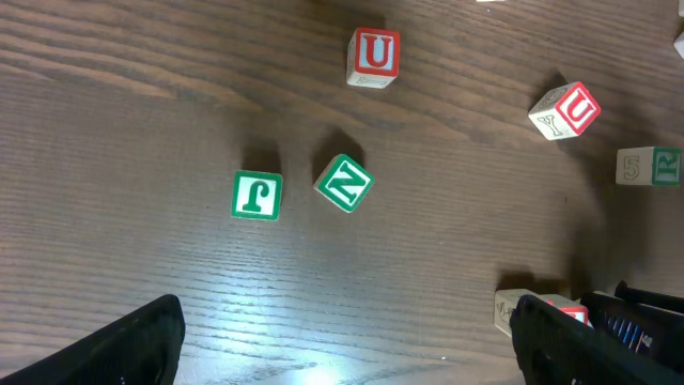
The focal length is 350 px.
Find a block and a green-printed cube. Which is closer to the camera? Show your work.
Block: at (566, 110), depth ≈ 25.4 cm
Green-printed cube: at (345, 181), depth ≈ 22.9 cm
Compare the depths: 22.9 < 25.4
Answer: green-printed cube
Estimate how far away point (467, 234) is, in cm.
27.8
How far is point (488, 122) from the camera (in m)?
0.277
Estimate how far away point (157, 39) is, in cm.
23.5
